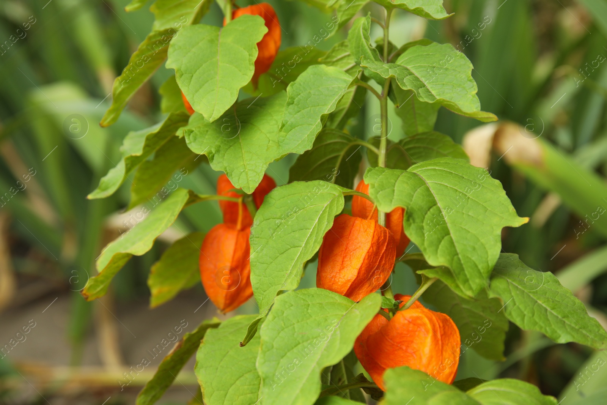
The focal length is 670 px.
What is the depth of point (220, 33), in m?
0.357
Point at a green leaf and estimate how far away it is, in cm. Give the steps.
Pixel: (448, 214)
Edge pixels: (370, 168), (498, 254)
Size in pixels = √((498 - 370)² + (254 - 168)²) = 154 px
True size ≈ 6.9 cm
Distance = focal length × true size / size in pixels = 670 × 6.9 / 154 = 30.0 cm
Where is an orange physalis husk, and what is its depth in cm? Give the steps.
Pixel: (409, 344)
Edge pixels: (354, 344), (459, 342)
Size in pixels = √((459 - 354)² + (344 - 342)²) = 105 px
True size ≈ 4.8 cm
Distance = focal length × true size / size in pixels = 670 × 4.8 / 105 = 30.6 cm
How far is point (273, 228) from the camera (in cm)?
32.7
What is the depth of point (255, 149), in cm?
33.8
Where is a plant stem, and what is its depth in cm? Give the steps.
Pixel: (385, 116)
Edge pixels: (381, 225), (388, 8)
Size in pixels = √((388 - 381)² + (225 - 8)²) = 217 px
True size ≈ 11.3 cm
Distance = focal length × true size / size in pixels = 670 × 11.3 / 217 = 34.9 cm
